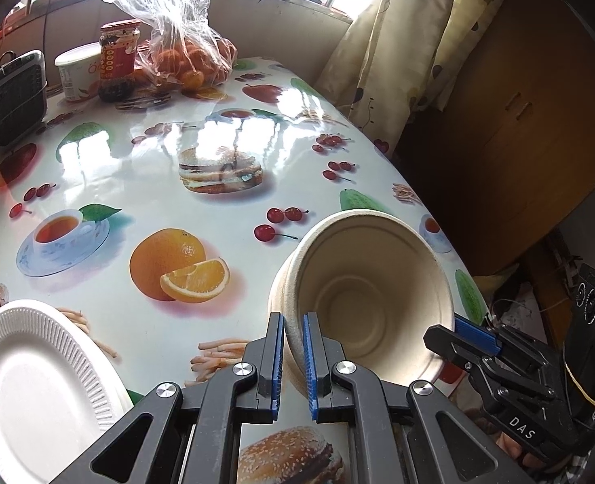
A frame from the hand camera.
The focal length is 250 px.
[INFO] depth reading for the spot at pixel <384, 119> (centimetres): 54.9
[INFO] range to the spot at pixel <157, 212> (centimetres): 19.9
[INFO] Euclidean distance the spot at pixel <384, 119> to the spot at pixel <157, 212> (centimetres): 56.6
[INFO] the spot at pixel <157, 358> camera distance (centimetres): 13.8
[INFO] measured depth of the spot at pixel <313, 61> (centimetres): 63.8
